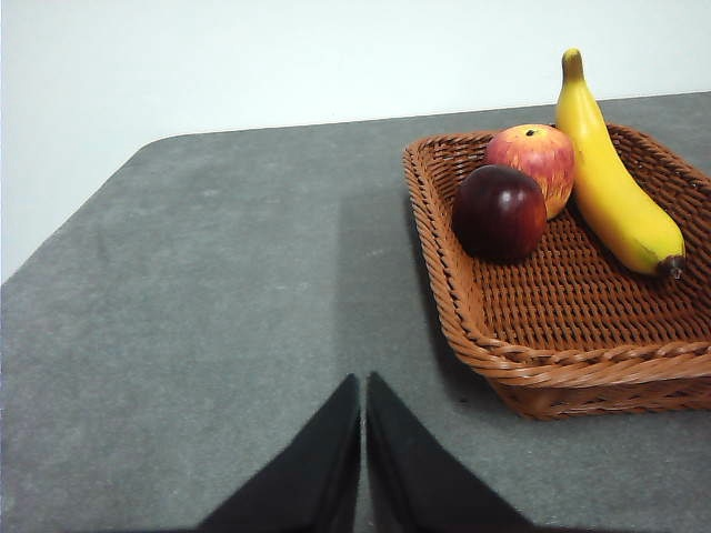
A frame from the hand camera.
Query: The wicker basket at 522,368 is less than 20 in from camera, true?
Result: Yep.
